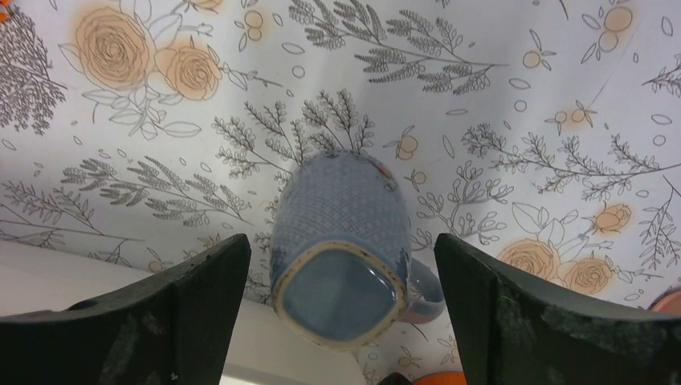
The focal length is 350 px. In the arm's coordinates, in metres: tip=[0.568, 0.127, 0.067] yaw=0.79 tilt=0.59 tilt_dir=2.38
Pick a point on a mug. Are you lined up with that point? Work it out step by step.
Mug: at (344, 269)
Where the gripper would land: (341, 238)
Offset right in the image ≈ 0.001 m
Offset up in the image ≈ 0.004 m
Image right, in the arm's axes = (cos(yaw), sin(yaw)) = (cos(0.79), sin(0.79)) = (0.704, 0.710)
Image up, in the arm's axes = (-sin(yaw), cos(yaw)) = (-0.710, 0.704)
Move = offset right * image right + offset up * image up = 0.001 * (0.704, 0.710) + 0.004 * (-0.710, 0.704) = (-0.002, 0.004) m
Goal = tip + move = (0.568, 0.127) + (-0.002, 0.004) = (0.566, 0.131) m
Length of the move = sqrt((-0.002)^2 + 0.004^2) = 0.004 m
Lined up (within 0.02 m)? 0.004 < 0.02, so yes
